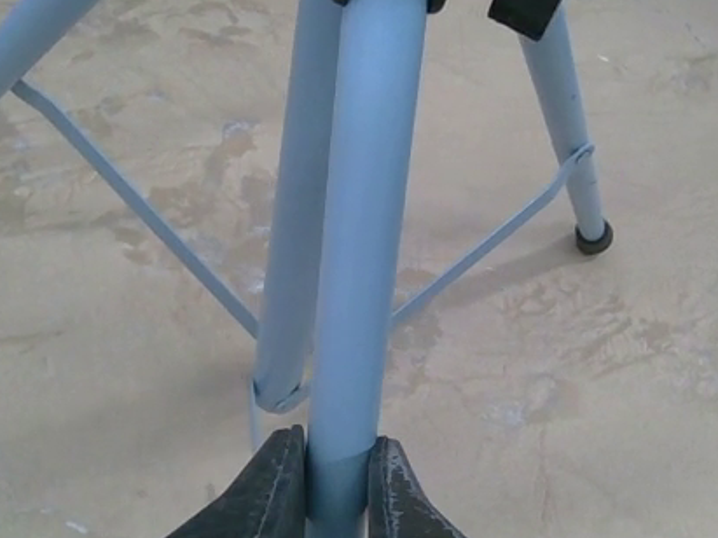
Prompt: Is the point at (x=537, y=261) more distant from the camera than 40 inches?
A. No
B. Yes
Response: A.

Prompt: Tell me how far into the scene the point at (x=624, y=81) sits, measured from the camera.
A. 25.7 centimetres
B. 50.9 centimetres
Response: B.

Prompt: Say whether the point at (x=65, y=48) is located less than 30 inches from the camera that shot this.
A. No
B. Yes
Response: B.

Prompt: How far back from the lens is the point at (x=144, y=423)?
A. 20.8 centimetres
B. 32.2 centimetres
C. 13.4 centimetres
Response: B.

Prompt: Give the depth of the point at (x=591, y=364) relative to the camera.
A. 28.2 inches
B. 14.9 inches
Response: B.

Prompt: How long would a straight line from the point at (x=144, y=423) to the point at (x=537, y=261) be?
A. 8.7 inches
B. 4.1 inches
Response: A.

